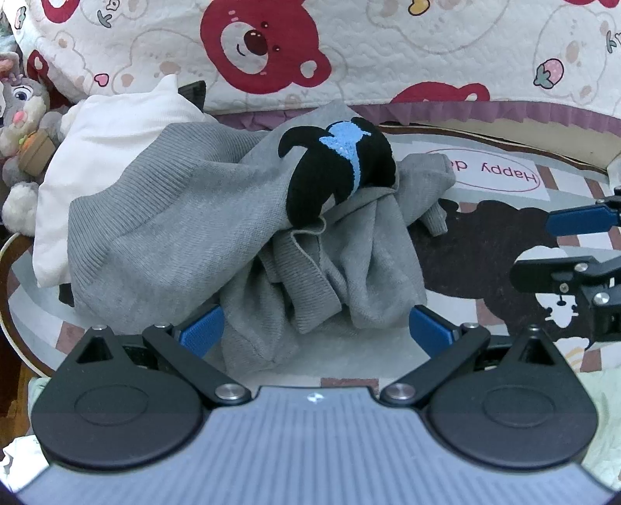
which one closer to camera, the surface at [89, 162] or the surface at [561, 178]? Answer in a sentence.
Weighing the surface at [89, 162] against the surface at [561, 178] for camera distance, the nearer is the surface at [89, 162].
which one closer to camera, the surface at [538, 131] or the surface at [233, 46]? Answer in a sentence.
Weighing the surface at [538, 131] against the surface at [233, 46] for camera distance, the nearer is the surface at [538, 131].
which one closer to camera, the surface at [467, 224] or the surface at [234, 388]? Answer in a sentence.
Weighing the surface at [467, 224] against the surface at [234, 388] for camera distance, the nearer is the surface at [234, 388].
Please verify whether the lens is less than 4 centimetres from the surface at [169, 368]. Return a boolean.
False
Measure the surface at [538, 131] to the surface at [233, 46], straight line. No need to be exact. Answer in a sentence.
The distance from the surface at [538, 131] to the surface at [233, 46] is 56 centimetres.
